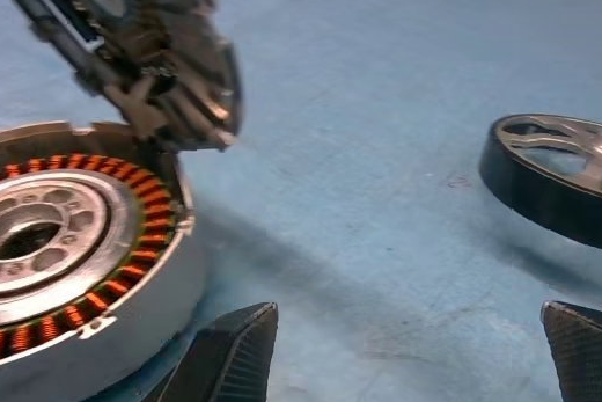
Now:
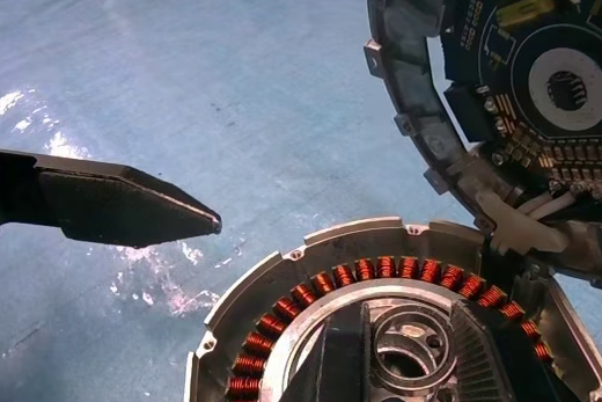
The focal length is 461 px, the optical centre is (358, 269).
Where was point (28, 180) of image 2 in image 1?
out of view
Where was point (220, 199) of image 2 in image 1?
out of view
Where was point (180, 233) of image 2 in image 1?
out of view
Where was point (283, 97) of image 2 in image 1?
[23, 53]
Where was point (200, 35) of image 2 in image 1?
out of view
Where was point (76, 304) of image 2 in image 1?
out of view
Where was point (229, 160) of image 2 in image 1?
out of view
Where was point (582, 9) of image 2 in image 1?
out of view
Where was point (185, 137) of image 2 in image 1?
out of view
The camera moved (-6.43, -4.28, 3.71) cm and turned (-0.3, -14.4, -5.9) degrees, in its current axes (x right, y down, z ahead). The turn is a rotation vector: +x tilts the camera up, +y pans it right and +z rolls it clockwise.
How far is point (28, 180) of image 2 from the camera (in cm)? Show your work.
In image 1: out of view, so can't triangulate
Depth ≈ 13.7 cm
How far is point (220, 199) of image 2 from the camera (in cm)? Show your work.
In image 1: out of view, so can't triangulate
Depth ≈ 20.5 cm
